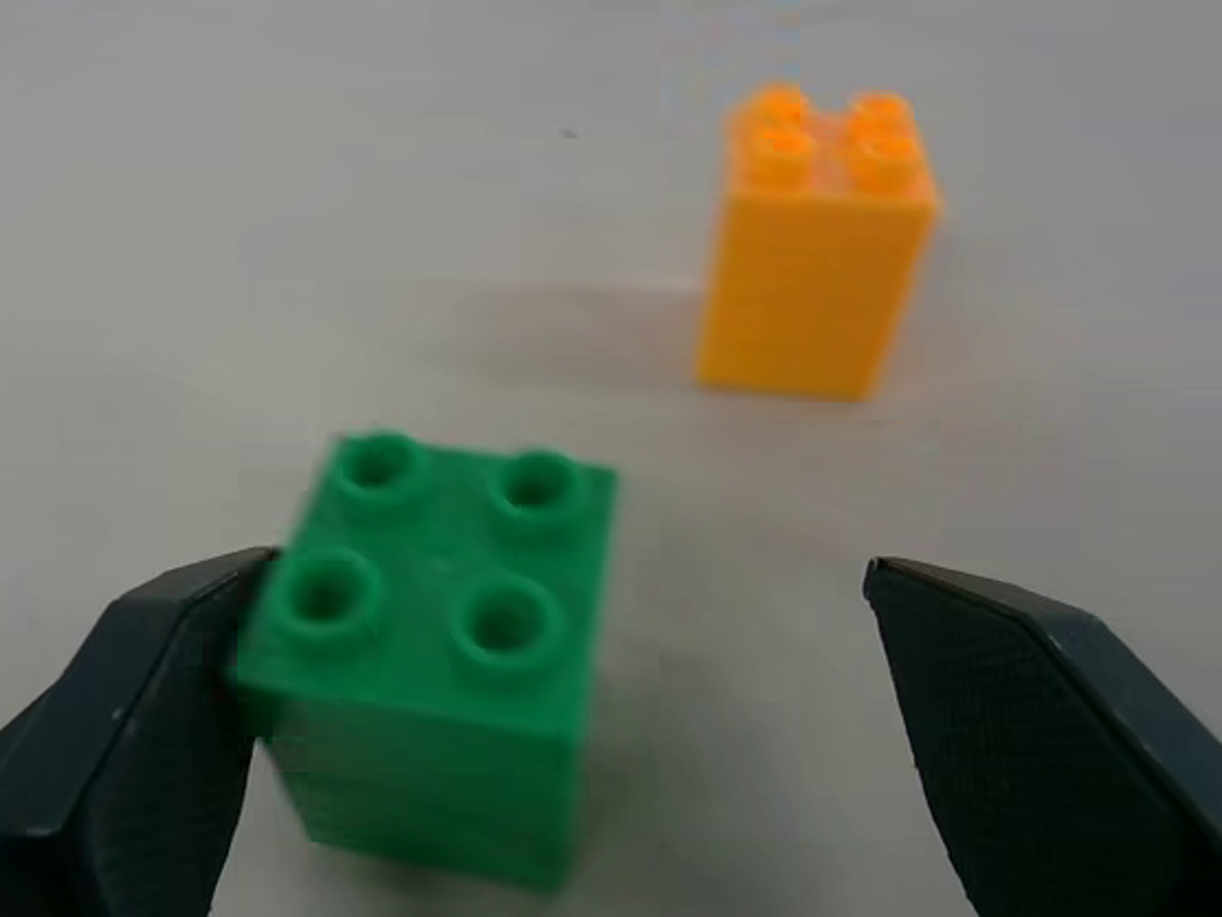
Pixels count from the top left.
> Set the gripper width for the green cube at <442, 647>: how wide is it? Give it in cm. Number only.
3.3
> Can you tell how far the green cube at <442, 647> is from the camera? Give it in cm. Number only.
7.9
